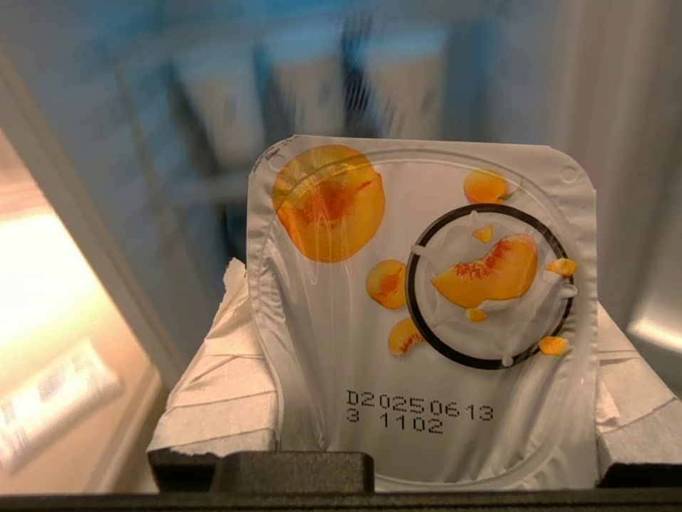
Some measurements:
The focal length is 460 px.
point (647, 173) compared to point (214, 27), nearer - Point (647, 173).
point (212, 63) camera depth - 424 mm.
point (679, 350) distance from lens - 373 mm.
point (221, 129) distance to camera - 445 mm.
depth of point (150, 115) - 404 mm.
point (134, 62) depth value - 387 mm.
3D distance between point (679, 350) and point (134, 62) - 513 mm.
